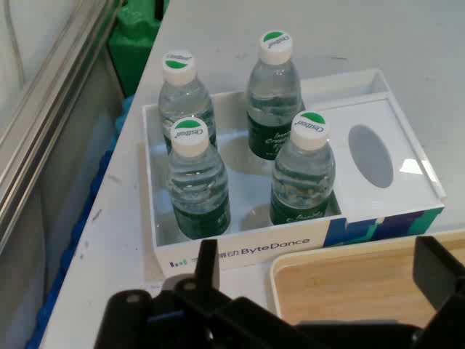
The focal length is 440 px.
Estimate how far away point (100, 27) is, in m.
0.799
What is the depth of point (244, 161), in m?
0.577
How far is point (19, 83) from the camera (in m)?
0.667
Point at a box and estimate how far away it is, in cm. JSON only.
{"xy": [388, 195], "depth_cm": 45.4}
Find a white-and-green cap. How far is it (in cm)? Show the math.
Location: (189, 131)
Edges: (189, 117), (189, 156)
Span in the image = 156 − 117 = 39 px
Actual span ≈ 3.4 cm
Depth = focal length × actual span ÷ span in the image = 440 × 3.4 ÷ 39 = 38.4 cm
